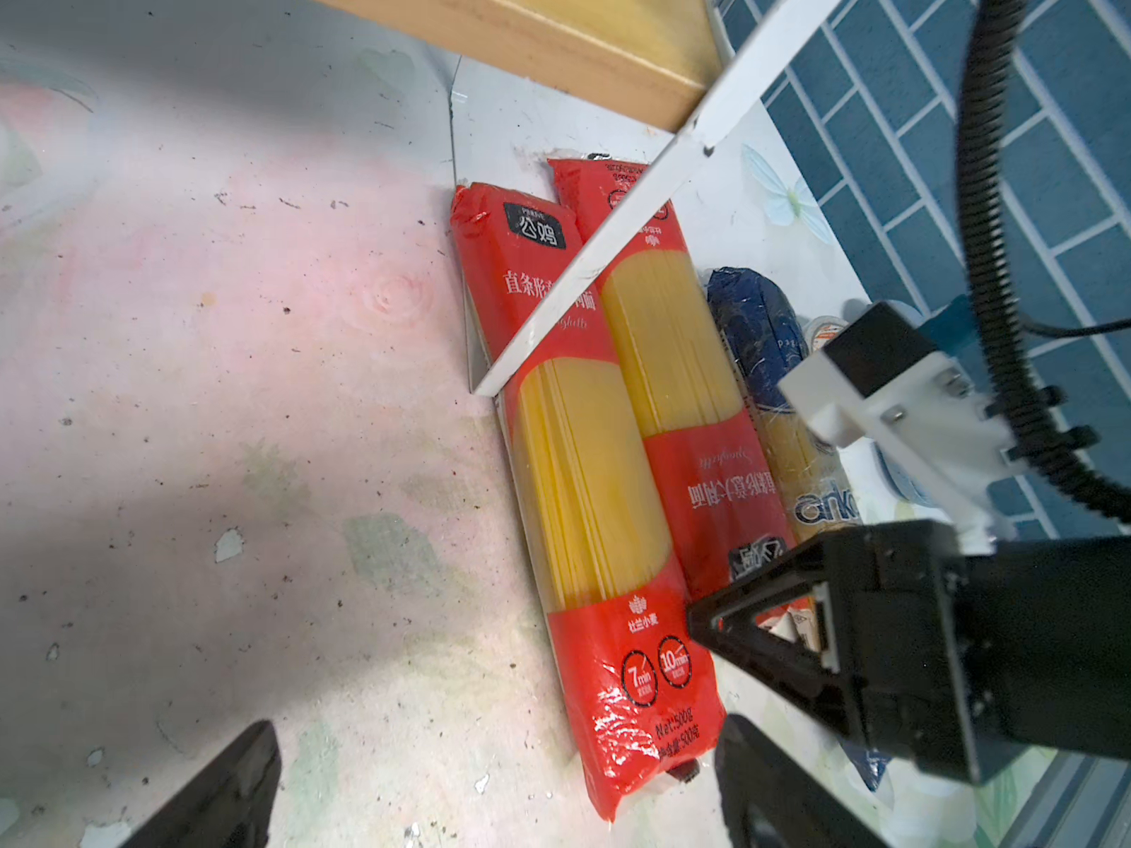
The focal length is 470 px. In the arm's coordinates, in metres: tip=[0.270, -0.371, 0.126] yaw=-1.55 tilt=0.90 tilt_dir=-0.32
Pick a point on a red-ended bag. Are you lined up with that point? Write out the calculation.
Red-ended bag: pixel (637, 675)
Going straight down, the gripper lands at: (387, 685)
Offset right in the image ≈ 0.096 m
Offset up in the image ≈ 0.002 m
Image right, in the arm's axes = (cos(yaw), sin(yaw)) = (cos(-1.55), sin(-1.55)) = (0.021, -1.000)
Image up, in the arm's axes = (-sin(yaw), cos(yaw)) = (1.000, 0.021)
Move = offset right × image right + offset up × image up = 0.096 × (0.021, -1.000) + 0.002 × (1.000, 0.021) = (0.004, -0.096) m
New position = tip + move = (0.270, -0.371) + (0.004, -0.096) = (0.274, -0.467) m
Length of the move = √(0.004² + (-0.096)²) = 0.096 m
Lined up (within 0.02 m)? 0.096 ≥ 0.02, so no
